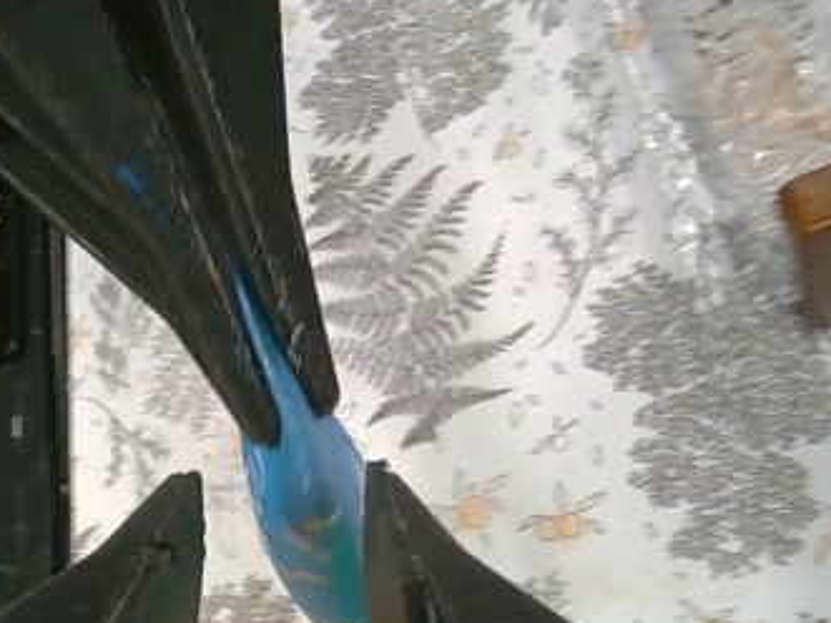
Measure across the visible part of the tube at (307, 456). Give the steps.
True span ~ 2.1 cm
Endpoints: (244, 458), (360, 455)
Apparent span = sqrt((360 - 244)**2 + (458 - 455)**2) = 116 px
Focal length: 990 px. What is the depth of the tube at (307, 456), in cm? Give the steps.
Depth = focal length * true span / apparent span = 990 * 2.1 / 116 = 17.9 cm
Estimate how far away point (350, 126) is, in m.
0.47
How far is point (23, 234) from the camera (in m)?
0.55
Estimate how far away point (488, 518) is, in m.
0.38
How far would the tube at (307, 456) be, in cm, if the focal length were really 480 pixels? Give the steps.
Depth = focal length * true span / apparent span = 480 * 2.1 / 116 = 8.7 cm
